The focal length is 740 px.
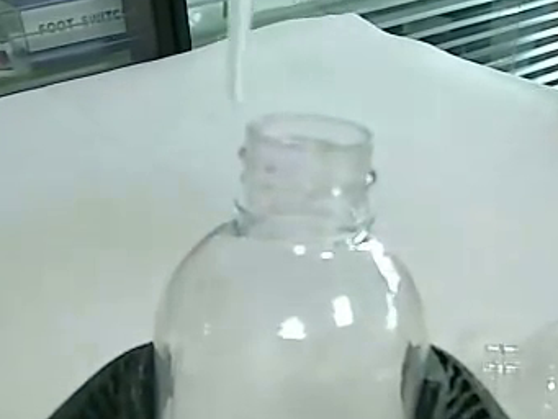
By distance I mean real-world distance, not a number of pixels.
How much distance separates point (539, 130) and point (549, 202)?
104 mm

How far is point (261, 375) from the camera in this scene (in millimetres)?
114

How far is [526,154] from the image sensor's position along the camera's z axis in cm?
49.0

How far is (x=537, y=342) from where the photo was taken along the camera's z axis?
0.335m

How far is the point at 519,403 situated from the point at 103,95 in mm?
456

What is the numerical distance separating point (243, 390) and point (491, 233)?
32.6 centimetres

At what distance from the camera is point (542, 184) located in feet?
1.490

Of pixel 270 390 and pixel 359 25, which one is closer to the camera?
pixel 270 390

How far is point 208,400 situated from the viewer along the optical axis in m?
0.117

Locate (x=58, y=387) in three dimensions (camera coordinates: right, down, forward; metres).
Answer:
(-0.097, 0.078, 0.322)

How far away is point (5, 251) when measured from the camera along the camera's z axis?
42.4cm

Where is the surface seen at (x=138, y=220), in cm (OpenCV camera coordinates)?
(-8.5, 0.7, 44.7)

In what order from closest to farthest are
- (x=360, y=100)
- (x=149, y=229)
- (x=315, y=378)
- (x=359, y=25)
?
(x=315, y=378)
(x=149, y=229)
(x=360, y=100)
(x=359, y=25)

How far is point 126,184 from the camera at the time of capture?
1.608 feet

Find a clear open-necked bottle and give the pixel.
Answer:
(287,398)

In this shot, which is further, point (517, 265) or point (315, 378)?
point (517, 265)

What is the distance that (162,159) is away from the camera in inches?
20.52

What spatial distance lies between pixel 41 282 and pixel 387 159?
236 mm
